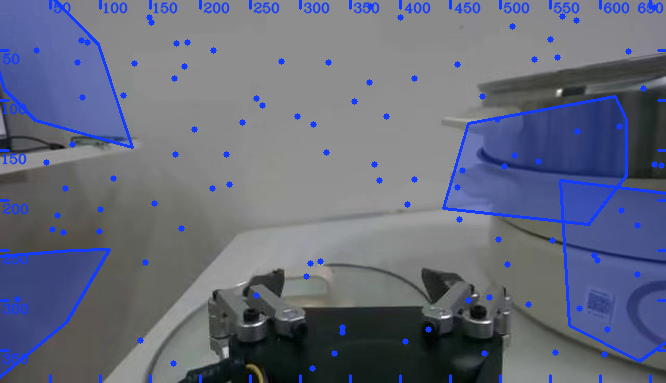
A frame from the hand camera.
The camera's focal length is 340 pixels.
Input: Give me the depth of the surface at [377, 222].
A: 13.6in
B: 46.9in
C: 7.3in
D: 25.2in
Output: D
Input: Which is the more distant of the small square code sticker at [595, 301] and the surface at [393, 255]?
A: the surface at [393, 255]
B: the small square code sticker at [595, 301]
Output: A
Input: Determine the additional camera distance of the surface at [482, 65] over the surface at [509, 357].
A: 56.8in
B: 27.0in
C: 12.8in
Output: C
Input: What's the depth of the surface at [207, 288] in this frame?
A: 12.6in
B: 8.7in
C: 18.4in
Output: C
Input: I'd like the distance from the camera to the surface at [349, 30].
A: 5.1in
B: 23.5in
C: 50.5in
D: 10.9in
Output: B
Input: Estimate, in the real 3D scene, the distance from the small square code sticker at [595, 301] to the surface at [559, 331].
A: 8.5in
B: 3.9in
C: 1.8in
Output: C
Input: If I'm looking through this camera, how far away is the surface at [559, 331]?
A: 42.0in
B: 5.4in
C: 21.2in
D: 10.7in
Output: D
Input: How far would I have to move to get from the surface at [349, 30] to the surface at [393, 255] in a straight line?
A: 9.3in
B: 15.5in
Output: B
